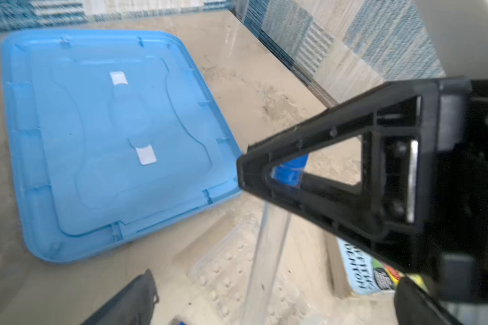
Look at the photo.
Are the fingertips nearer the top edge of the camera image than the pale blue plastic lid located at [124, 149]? No.
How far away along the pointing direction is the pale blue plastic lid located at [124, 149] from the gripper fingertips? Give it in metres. 0.227 metres forward.
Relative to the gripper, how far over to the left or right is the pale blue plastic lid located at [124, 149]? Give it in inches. Roughly 7.5 inches left for the pale blue plastic lid located at [124, 149].
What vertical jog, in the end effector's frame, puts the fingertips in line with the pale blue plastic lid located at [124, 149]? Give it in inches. The gripper's vertical error to the pale blue plastic lid located at [124, 149], expressed in its own frame, is 2.2 inches down.
